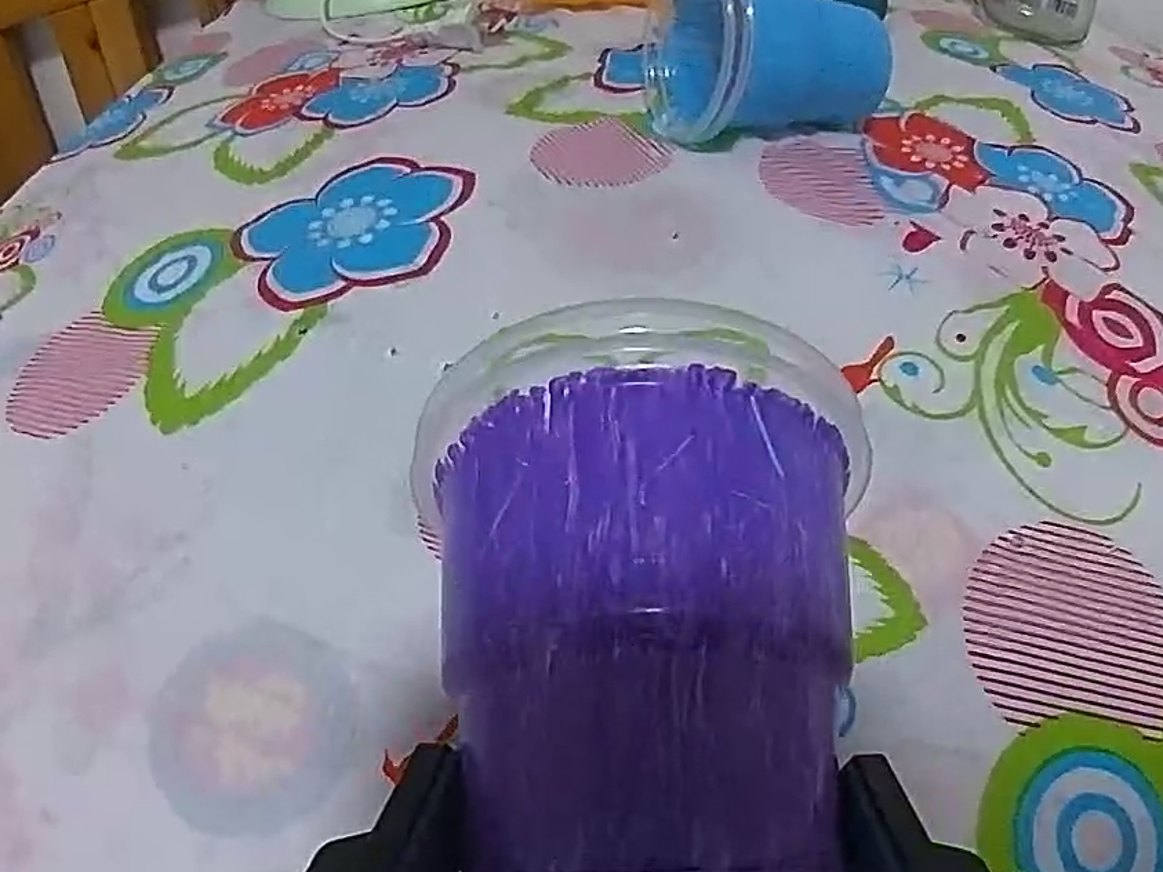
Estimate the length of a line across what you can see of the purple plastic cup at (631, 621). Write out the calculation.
Physical size ~ 5.6 cm
Edges: (440, 621), (850, 621)
Size in pixels = 850 - 440 = 410 px
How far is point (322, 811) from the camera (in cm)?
14.7
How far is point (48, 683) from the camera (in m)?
0.160
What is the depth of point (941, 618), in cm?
17.5
